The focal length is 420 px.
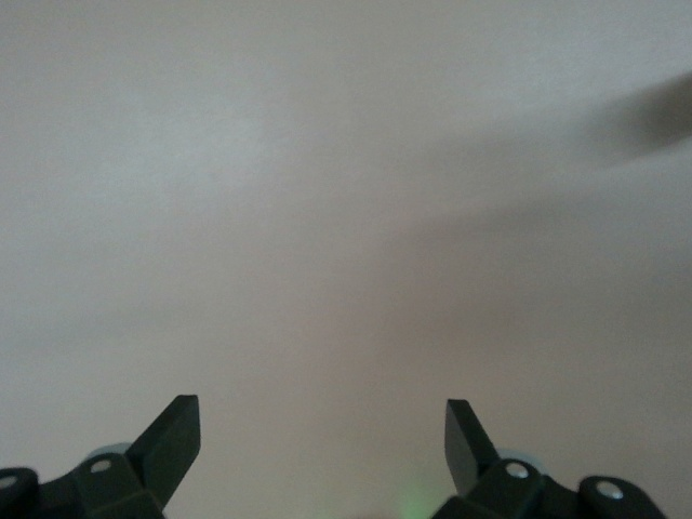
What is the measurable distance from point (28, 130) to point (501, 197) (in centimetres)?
60.7

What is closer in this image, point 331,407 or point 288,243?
point 288,243

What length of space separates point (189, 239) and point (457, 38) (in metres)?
0.421

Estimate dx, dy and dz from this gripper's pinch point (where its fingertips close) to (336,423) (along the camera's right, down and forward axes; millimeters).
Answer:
(-9, 179, 470)

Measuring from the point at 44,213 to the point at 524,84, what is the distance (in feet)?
2.096

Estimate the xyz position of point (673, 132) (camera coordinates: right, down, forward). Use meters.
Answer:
(0.405, -0.165, 0.520)

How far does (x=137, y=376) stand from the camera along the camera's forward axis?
2.023 ft

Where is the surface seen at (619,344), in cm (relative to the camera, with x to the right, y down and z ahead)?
(38.7, 11.5, 59.7)

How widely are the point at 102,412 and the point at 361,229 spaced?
1.590 feet

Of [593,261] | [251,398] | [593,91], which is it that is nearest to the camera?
[593,91]

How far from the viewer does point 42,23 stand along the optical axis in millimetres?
492

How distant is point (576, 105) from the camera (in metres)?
0.513

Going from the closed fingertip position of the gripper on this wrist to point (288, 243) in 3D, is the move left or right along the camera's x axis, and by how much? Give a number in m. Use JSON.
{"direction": "left", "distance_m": 0.071}

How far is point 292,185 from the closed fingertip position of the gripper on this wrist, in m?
0.415

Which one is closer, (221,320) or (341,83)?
(341,83)

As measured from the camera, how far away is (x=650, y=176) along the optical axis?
0.534 metres

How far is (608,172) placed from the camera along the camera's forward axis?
0.533 m

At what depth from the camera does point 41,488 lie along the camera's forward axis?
101 millimetres

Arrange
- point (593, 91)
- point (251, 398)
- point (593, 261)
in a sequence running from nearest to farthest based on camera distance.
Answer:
point (593, 91) < point (593, 261) < point (251, 398)

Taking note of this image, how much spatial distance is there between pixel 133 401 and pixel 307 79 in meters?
0.526

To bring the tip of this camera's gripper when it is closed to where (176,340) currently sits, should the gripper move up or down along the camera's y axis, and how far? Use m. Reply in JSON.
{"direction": "down", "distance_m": 0.047}

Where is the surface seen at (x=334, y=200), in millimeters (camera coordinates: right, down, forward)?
(-19, -83, 546)

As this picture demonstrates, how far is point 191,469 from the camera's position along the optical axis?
66.1 centimetres

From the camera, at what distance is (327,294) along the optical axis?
0.580m

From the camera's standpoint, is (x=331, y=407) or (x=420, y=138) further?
(x=331, y=407)

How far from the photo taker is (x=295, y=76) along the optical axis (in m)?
0.506

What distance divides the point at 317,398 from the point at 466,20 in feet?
1.766
